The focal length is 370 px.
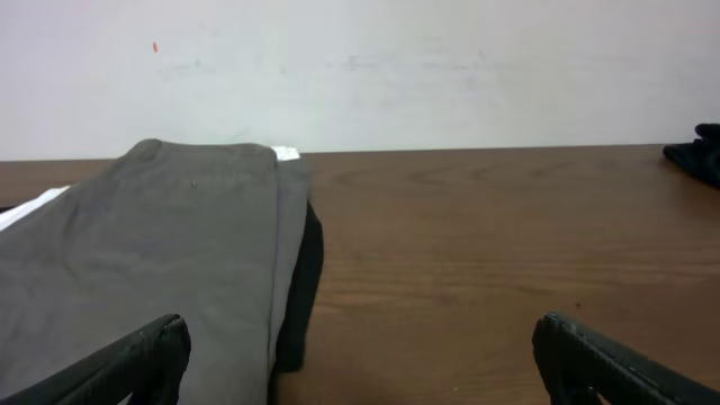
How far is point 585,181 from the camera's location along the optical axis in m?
0.551

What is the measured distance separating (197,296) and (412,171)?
0.368 m

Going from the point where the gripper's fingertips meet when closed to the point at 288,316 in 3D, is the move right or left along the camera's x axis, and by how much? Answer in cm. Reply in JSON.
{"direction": "left", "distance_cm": 6.0}

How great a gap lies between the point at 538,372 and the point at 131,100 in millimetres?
614

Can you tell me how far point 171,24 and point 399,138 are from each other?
14.76 inches

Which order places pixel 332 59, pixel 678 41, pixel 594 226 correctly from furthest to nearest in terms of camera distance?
pixel 678 41
pixel 332 59
pixel 594 226

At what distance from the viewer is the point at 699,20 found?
1.920 feet

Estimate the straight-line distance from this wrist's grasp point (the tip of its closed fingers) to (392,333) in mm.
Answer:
219

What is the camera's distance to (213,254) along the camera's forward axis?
1.066 ft

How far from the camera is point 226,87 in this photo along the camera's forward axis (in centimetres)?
54.6

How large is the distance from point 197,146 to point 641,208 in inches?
24.11

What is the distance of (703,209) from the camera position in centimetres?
48.8

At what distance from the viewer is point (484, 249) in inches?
15.79

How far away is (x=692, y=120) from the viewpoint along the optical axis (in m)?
0.679

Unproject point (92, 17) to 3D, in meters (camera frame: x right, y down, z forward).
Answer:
(-0.360, -0.248, 0.481)

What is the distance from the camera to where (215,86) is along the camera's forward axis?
543mm

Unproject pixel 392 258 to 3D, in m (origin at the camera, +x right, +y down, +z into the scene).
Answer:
(0.030, 0.057, 0.383)

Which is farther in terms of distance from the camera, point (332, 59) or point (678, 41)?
point (678, 41)

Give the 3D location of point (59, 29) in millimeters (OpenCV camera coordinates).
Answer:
(-407, -232, 484)

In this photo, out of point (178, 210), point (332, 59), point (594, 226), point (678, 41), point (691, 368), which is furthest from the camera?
point (678, 41)

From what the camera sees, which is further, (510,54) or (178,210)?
(510,54)

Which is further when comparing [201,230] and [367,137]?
[367,137]

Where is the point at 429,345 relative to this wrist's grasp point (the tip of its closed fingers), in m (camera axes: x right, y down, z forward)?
(0.054, 0.080, 0.196)

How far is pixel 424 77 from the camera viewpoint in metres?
0.576

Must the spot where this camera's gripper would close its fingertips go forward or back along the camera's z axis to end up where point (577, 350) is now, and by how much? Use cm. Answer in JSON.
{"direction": "back", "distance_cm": 1.8}

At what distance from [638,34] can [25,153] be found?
0.986m

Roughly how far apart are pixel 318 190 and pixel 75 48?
1.271ft
